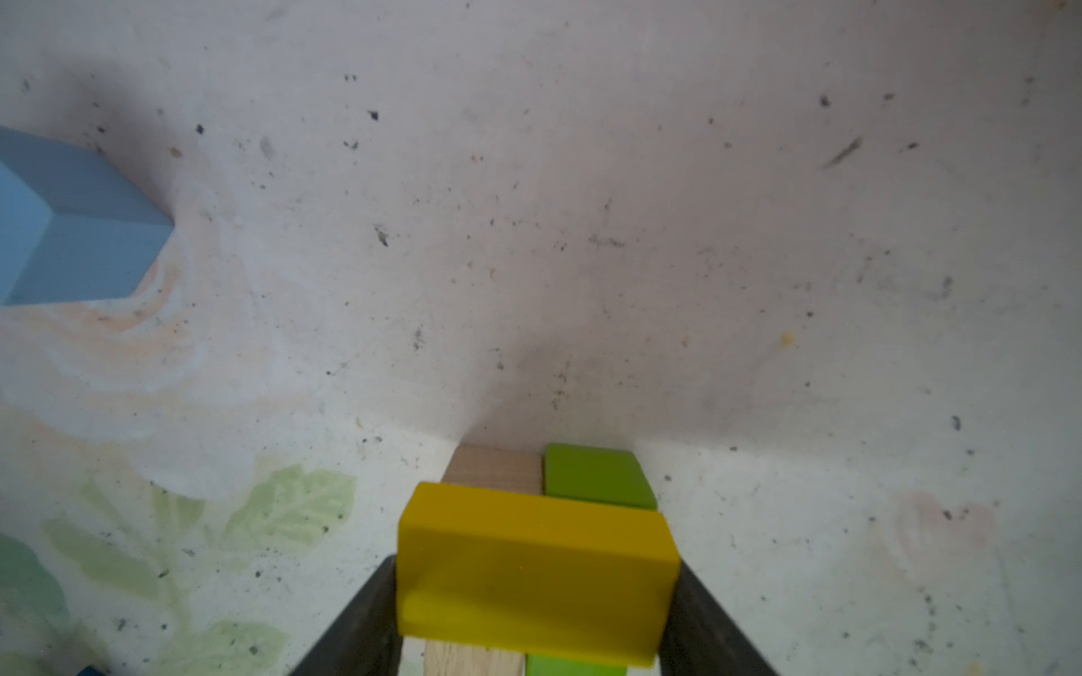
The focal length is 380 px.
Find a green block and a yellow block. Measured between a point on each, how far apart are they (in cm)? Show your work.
Green block: at (595, 475), depth ≈ 11.1 cm
Yellow block: at (527, 573), depth ≈ 8.3 cm
Difference across the image ≈ 2.3 cm
Depth difference = 11.1 - 8.3 = 2.8 cm
Distance = √(difference across the image² + depth difference²) = √(2.3² + 2.8²) = 3.6 cm
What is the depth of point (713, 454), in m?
0.126
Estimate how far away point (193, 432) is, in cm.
13.0
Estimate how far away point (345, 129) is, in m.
0.109
